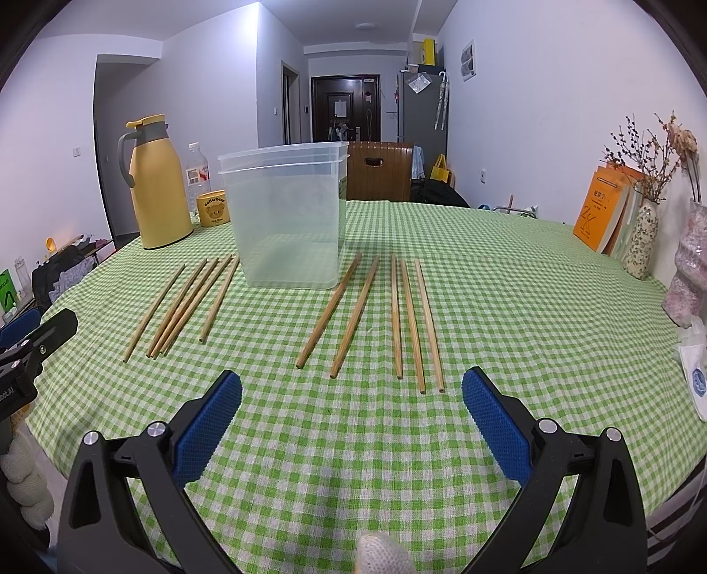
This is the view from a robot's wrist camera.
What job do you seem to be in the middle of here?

Probably sorting or collecting wooden sticks.

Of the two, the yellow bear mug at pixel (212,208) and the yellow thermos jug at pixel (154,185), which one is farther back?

It's the yellow bear mug.

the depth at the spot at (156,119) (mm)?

Roughly 397 mm from the viewpoint.

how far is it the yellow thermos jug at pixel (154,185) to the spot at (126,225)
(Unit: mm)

The distance is about 4006 mm.

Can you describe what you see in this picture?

A table in a white-walled room holds a clear plastic bin, several wooden sticks, a yellow jug and a yellow mug, with dried flowers in vases on the right and gripper jaws in the foreground.

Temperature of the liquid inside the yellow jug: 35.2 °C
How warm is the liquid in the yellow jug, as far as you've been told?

The liquid in the yellow jug is at 35.2 °C.

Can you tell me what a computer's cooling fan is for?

It moves air through the computer to carry heat away from its parts.

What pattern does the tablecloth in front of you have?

It has a green and white checked pattern.

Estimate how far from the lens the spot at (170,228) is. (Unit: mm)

Roughly 513 mm from the viewpoint.

